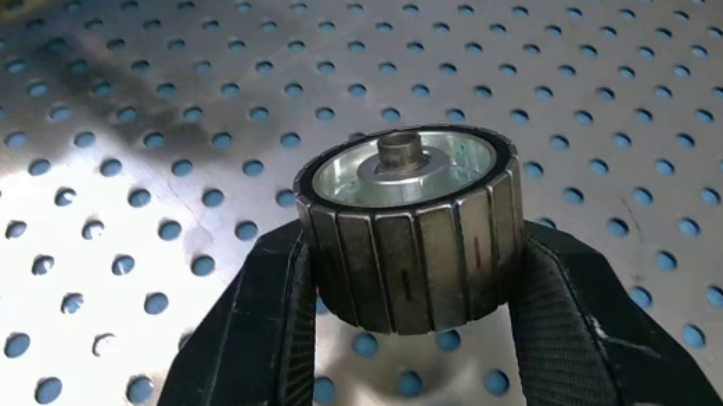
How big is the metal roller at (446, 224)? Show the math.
Actual span: about 3.3 cm
Edge pixels: (313, 248), (521, 211)
Span in pixels = sqrt((521 - 313)^2 + (248 - 211)^2) = 211 px
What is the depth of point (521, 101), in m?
0.18
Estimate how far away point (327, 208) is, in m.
0.08
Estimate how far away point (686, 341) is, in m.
0.14
